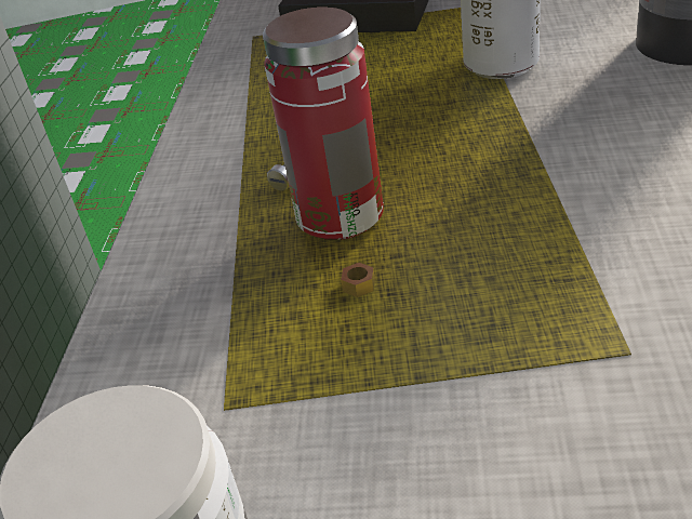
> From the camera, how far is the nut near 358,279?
~53.5 centimetres.
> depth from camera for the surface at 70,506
~30.7 centimetres.
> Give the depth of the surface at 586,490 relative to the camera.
~39.3 centimetres.
